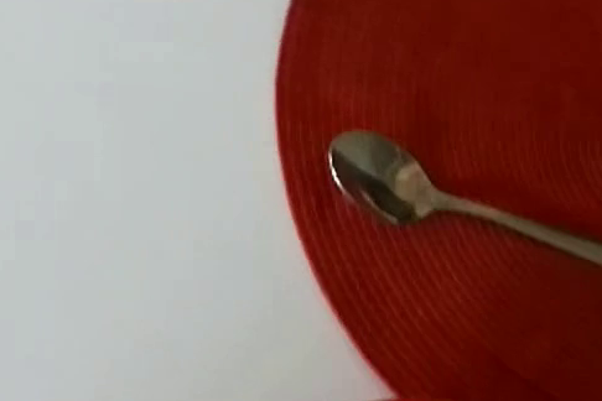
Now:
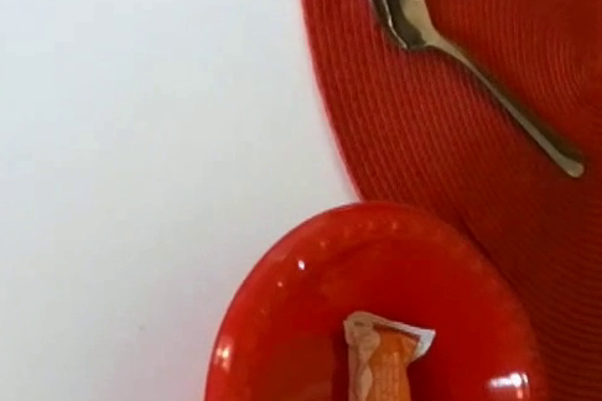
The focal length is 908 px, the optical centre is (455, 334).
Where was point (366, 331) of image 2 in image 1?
out of view
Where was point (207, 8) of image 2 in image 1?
[205, 258]
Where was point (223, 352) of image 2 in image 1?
out of view
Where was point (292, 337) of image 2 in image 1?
out of view
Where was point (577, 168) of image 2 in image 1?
out of view
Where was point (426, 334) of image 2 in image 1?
out of view
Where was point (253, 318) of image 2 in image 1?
out of view
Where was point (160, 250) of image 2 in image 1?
out of view
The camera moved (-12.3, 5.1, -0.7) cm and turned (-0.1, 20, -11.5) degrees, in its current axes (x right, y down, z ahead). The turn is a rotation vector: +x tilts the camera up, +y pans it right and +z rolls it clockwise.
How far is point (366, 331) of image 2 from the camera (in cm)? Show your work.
Same point in image 1: out of view, so can't triangulate
Depth ~ 34.1 cm
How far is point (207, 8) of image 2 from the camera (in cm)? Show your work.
Same point in image 1: (205, 258)
Lens distortion: small
Corrected for the turn = (205, 258) rotated by (0.1, -20, 11.5) degrees = (-161, 150)
Disparity in x = -161 - 207 = -368 px
Pixels from centre = -161 - 455 = -616 px
Depth = (focal length * move right - pixels from centre * move ahead) / disparity = (908 * (-12.3) - (-616) * (-0.7)) / (-368) = (-11168.4 - 431.2) / (-368) = -11599.6 / (-368) = 31.5 cm
